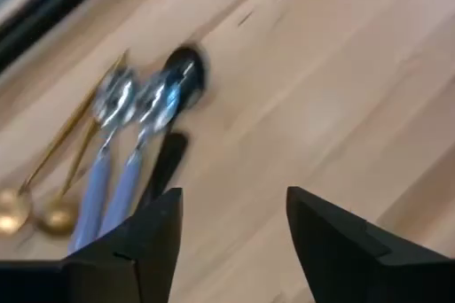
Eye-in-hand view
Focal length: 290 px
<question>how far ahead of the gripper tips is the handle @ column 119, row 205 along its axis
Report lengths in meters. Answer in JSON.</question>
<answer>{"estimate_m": 0.109}</answer>
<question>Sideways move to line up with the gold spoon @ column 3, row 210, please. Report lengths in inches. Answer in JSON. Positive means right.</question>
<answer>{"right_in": -7.0}</answer>
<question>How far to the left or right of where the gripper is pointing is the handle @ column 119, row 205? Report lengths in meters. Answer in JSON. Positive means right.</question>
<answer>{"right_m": -0.086}</answer>
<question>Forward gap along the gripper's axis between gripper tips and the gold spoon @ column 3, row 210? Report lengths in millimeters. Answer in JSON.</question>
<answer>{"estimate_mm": 102}</answer>
